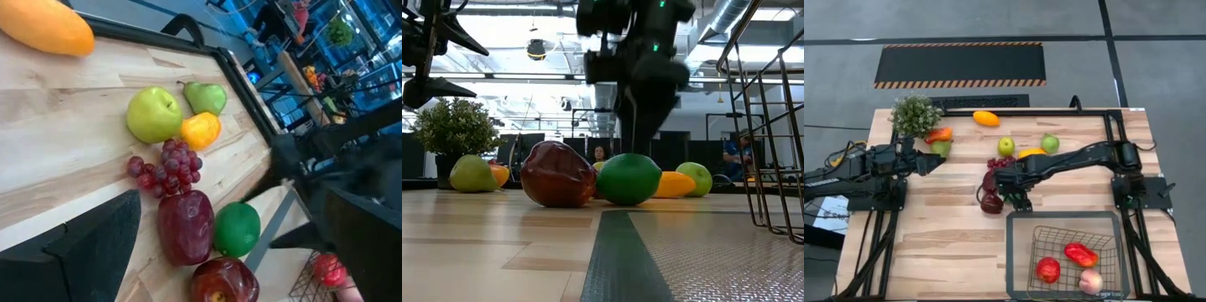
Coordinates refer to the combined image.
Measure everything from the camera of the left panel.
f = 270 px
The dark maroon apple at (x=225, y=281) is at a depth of 28.9 cm.
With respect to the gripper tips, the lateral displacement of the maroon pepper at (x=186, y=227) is 3.3 cm to the left.
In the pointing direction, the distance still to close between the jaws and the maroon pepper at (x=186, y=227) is 15.7 cm.
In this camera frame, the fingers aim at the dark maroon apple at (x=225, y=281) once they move down.
